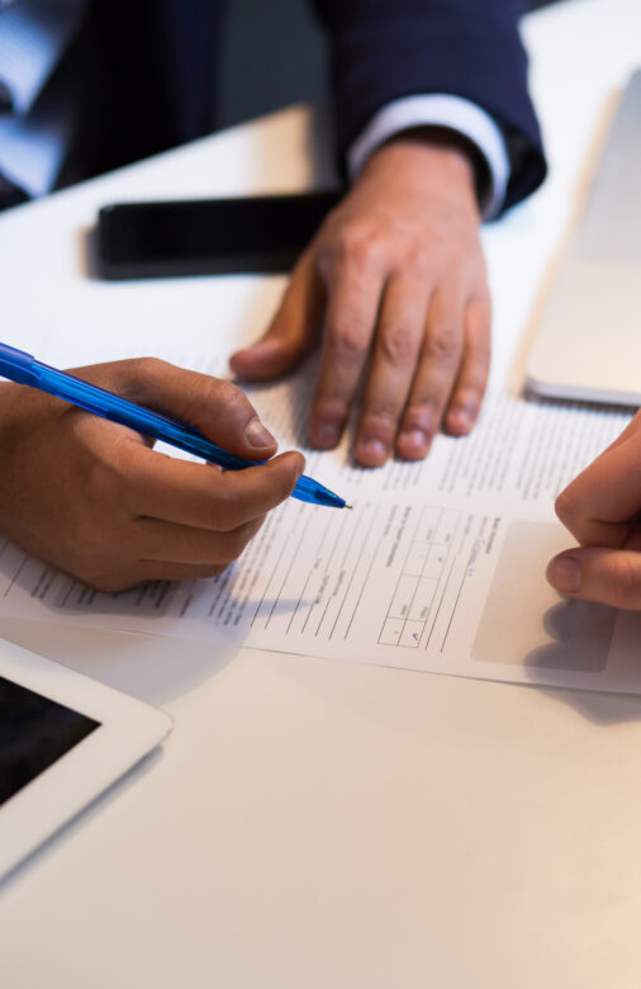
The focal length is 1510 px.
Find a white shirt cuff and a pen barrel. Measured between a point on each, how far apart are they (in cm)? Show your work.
White shirt cuff: at (449, 119), depth ≈ 75.7 cm
Pen barrel: at (155, 426), depth ≈ 54.0 cm
Offset across the image ≈ 20.4 cm
Depth offset = 75.7 − 54.0 = 21.7 cm
Distance = √(offset across the image² + depth offset²) = √(20.4² + 21.7²) = 29.8 cm
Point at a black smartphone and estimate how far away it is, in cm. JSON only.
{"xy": [209, 235], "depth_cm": 74.0}
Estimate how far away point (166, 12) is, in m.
0.888
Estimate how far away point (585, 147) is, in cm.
81.1
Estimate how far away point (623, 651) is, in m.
0.531
